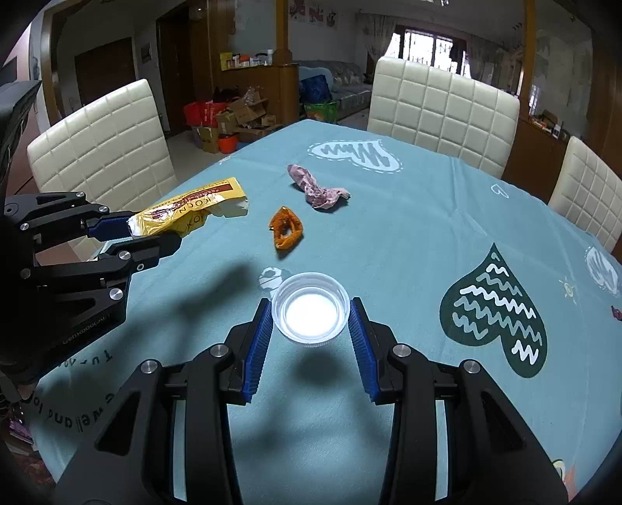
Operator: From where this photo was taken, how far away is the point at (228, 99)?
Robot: ~196.0cm
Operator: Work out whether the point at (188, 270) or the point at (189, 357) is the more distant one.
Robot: the point at (188, 270)
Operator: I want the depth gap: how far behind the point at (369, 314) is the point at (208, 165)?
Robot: ~187.2cm
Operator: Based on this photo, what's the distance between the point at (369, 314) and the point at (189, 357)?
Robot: ~14.7cm
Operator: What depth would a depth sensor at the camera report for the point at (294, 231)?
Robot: ~24.2cm
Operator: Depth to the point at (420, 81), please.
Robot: ~44.6cm
